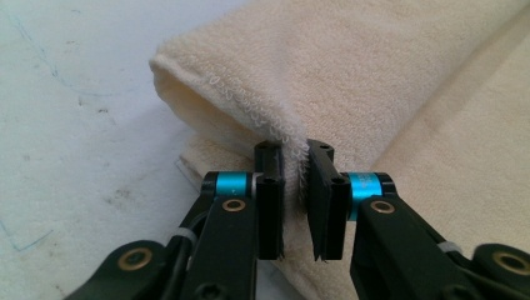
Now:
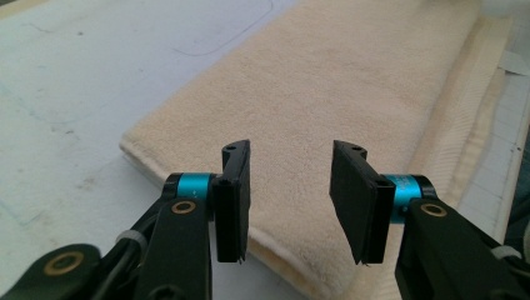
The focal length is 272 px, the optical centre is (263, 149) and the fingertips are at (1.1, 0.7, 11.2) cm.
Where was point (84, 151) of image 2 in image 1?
[120, 144]
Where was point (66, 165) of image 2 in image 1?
[93, 161]
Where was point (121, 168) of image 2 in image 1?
[172, 181]
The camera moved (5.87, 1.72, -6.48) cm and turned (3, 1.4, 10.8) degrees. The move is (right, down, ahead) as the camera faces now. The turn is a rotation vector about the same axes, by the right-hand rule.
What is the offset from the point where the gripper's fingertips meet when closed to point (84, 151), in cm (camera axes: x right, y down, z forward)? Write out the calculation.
In image 1: (120, 144)
Lens distortion: small
Corrected for the turn = (120, 144) rotated by (-3, -1.4, -10.8) degrees = (114, 186)
Shift in y = 186 − 151 = 35 px
Pixels from centre = 186 − 149 = 37 px
Depth = (focal length × move down − pixels from centre × move ahead) ÷ shift = (272 × 1.72 − 37 × (-6.48)) ÷ 35 = (467.84 − (-239.76)) ÷ 35 = 707.6 ÷ 35 = 20.2 cm
Right of the camera ≈ -13.5 cm
Down from the camera ≈ 0.2 cm
Offset = (right, down, depth) − fingertips = (-13.5, 0.2, 20.2) − (1.1, 0.7, 11.2) = (-14.6, -0.5, 9.0) cm
If I closed now, would that point be between the fingertips? no
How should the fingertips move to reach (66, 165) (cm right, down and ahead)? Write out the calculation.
In image 1: (93, 161)
Lens distortion: small
Corrected for the turn = (93, 161) rotated by (-3, -1.4, -10.8) degrees = (89, 209)
Shift in y = 209 − 165 = 44 px
Pixels from centre = 209 − 149 = 60 px
Depth = (focal length × move down − pixels from centre × move ahead) ÷ shift = (272 × 1.72 − 60 × (-6.48)) ÷ 44 = (467.84 − (-388.8)) ÷ 44 = 856.64 ÷ 44 = 19.5 cm
Right of the camera ≈ -14.3 cm
Down from the camera ≈ 1.2 cm
Offset = (right, down, depth) − fingertips = (-14.3, 1.2, 19.5) − (1.1, 0.7, 11.2) = (-15.4, 0.5, 8.3) cm
If I closed now, would that point be between the fingertips? no
